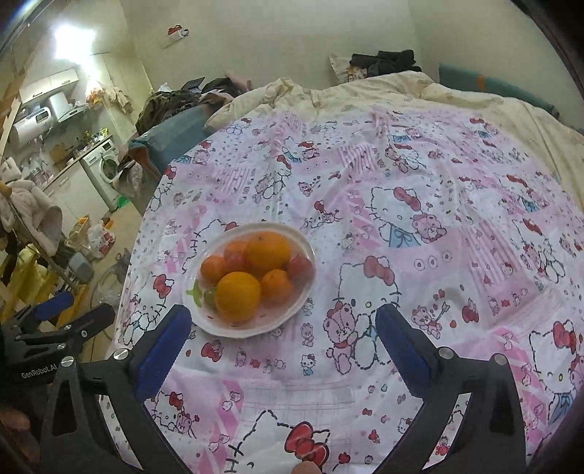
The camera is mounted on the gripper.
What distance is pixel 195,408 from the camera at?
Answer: 8 inches
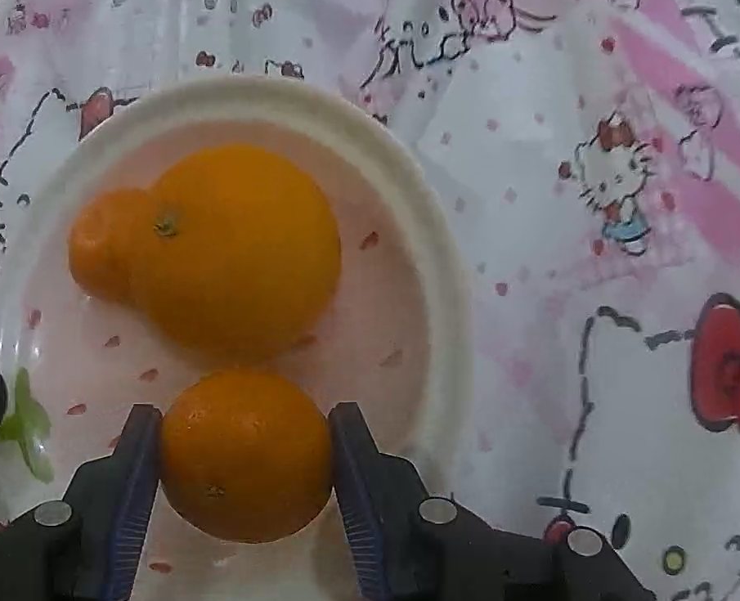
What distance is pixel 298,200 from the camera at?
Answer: 5 inches
